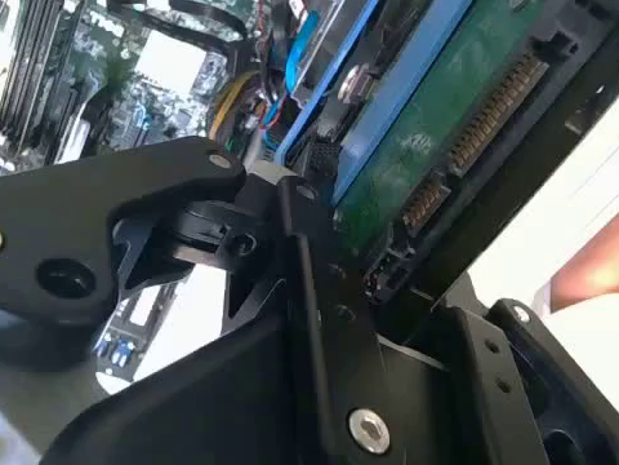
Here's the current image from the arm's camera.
Which is nearer to the camera, would you say: the spot at (364, 29) or the spot at (93, 69)?
the spot at (364, 29)

Is it the spot at (437, 271) or the spot at (515, 435) that's closer to the camera?
the spot at (515, 435)

What's the depth of the spot at (335, 8) in this frame?
about 0.273 meters

Taking depth into account, what's the distance between the spot at (81, 125) and the spot at (515, 435)?
about 0.375 meters

Check whether the distance from the camera to the spot at (439, 31) exceeds 0.27 meters.
nope

How far is the spot at (81, 125) from where the picture was taken?
about 0.377 meters

